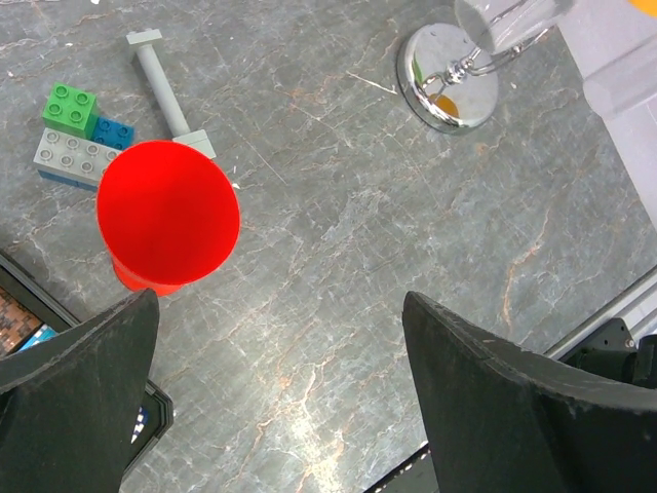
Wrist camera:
If I crop the image to keep only what lies left of the gripper, will the grey peg still be in the crop?
Answer:
yes
From the camera's view, to which side is the grey peg displaced from the gripper, left or right?
Answer:
left
